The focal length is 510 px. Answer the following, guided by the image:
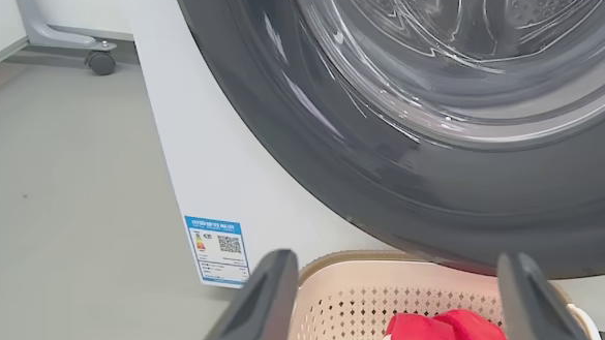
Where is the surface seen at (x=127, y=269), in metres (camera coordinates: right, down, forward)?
(-0.227, 0.134, 0.736)

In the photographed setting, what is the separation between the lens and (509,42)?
1.362 ft

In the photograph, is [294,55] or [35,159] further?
[35,159]

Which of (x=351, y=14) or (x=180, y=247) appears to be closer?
(x=351, y=14)

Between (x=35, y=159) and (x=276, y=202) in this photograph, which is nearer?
(x=276, y=202)

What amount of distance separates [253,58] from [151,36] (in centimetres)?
10.8

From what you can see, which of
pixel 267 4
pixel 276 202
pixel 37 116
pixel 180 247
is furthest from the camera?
pixel 37 116

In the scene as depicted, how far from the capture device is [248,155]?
527 mm

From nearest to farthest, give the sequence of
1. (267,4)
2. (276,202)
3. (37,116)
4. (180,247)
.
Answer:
(267,4)
(276,202)
(180,247)
(37,116)

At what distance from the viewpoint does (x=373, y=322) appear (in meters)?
0.555

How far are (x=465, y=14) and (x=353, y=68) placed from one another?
10.7cm

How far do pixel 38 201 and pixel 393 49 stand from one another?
661 millimetres

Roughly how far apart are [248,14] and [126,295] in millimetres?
435

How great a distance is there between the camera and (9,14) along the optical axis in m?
1.159

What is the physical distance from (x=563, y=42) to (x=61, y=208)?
75.4cm

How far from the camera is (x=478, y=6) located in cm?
41.6

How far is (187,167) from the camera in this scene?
56.1cm

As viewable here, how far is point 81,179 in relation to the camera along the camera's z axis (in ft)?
3.002

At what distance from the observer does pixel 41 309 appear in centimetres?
68.8

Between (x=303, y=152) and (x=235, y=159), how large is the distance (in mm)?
115

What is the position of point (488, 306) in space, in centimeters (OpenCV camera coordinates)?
(19.3, 14.4, 50.7)

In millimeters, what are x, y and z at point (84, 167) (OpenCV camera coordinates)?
(-356, -1, 940)

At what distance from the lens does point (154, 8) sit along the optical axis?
46.5 centimetres
